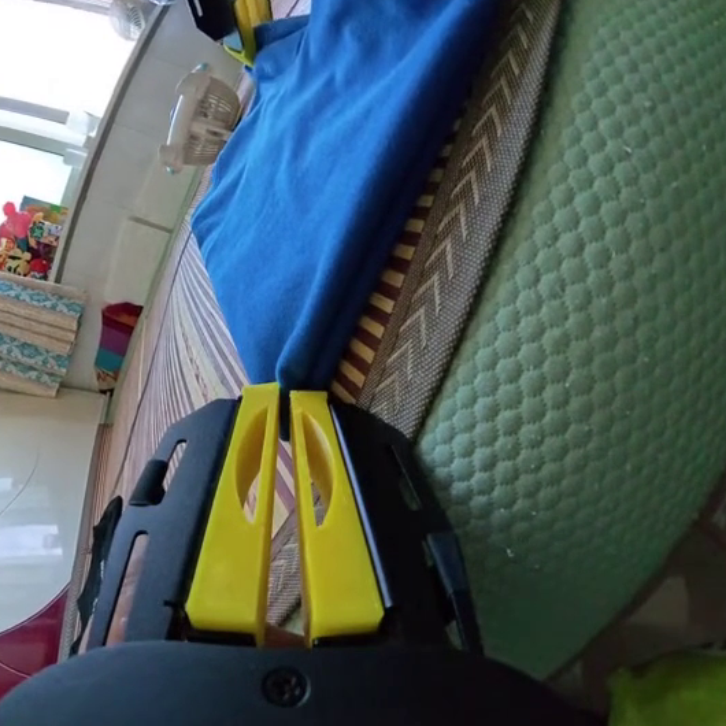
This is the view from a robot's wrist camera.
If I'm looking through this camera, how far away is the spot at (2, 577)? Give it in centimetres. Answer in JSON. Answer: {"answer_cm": 100}
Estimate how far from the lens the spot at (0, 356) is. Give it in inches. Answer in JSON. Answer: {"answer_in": 91}
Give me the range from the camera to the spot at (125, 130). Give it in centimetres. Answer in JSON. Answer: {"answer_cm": 242}
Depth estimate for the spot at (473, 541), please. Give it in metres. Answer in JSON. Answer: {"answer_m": 0.19}
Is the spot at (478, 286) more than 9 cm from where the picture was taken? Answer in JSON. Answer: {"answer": true}
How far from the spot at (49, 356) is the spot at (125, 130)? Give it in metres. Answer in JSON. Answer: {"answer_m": 2.05}
